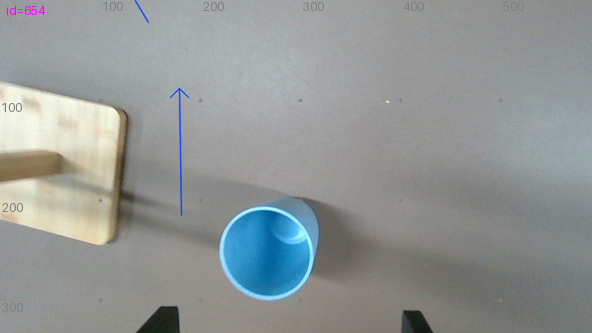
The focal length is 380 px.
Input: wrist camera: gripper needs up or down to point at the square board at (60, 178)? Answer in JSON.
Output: {"result": "up"}
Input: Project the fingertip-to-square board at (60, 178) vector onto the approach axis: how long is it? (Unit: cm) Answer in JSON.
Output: {"result_cm": 26.8}
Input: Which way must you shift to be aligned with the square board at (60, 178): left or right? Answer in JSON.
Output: {"result": "left"}
